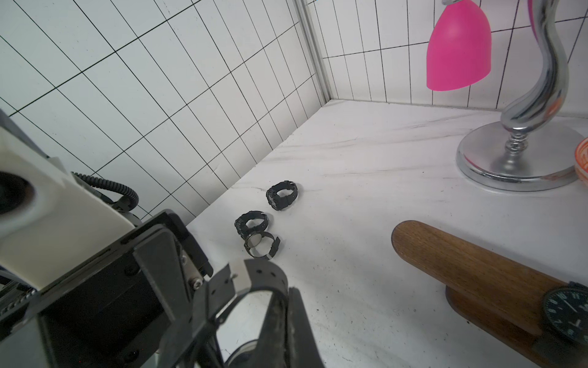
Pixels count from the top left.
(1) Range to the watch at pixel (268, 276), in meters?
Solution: 0.086
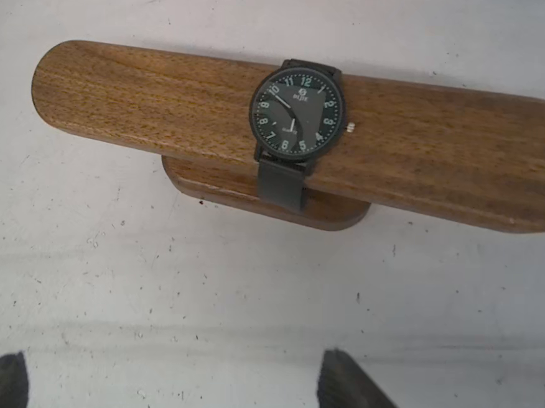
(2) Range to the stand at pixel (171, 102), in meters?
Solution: 0.230
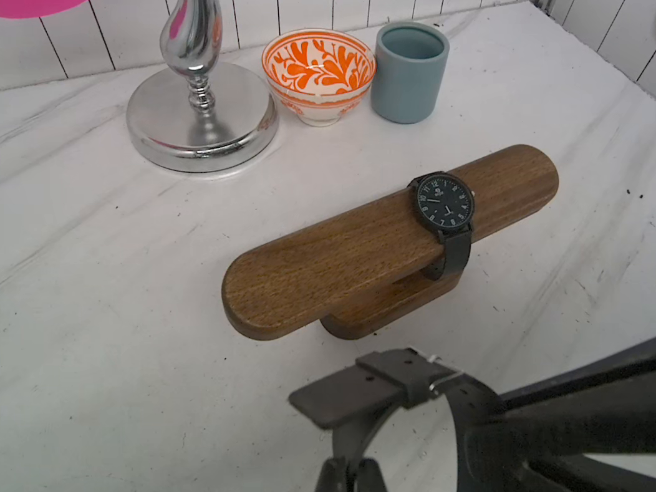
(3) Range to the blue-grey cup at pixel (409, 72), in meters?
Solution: 0.406
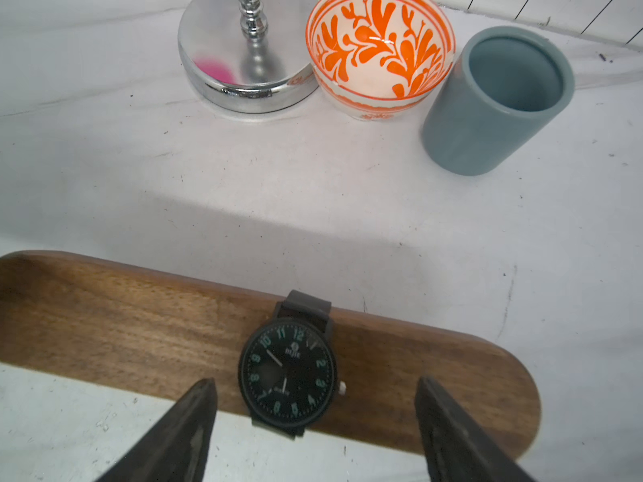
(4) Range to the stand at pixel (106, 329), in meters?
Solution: 0.118
